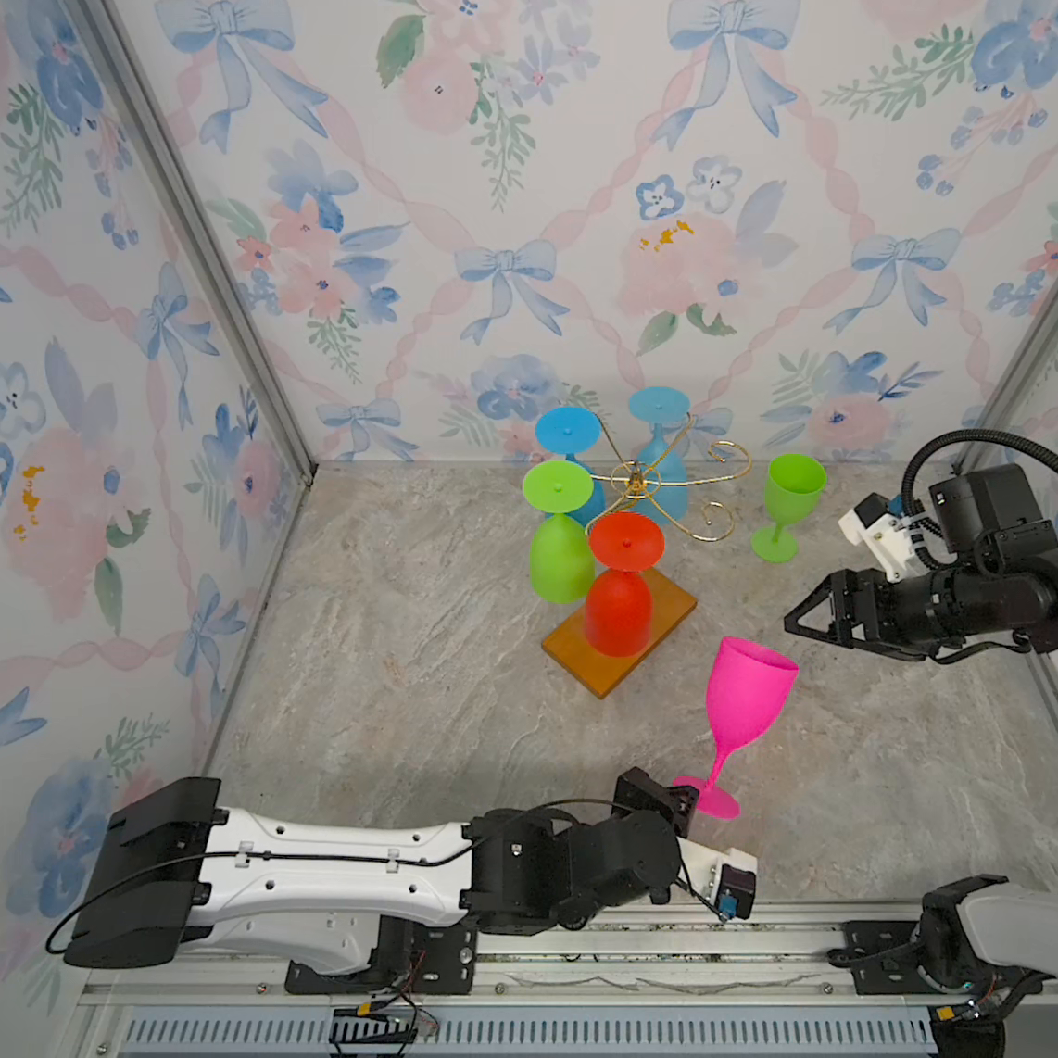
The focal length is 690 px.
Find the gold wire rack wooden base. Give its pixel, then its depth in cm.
(647, 476), 78.3 cm
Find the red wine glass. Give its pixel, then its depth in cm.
(622, 545), 69.3 cm
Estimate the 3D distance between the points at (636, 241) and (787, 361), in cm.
32.5
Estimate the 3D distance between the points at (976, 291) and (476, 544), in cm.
84.7
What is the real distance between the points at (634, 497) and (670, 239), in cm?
40.5
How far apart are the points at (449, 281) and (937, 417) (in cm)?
83.8
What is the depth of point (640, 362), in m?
1.115
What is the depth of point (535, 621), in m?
1.032
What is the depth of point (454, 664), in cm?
99.0
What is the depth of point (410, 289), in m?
1.009
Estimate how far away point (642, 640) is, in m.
0.815
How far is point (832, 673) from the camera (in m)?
0.983
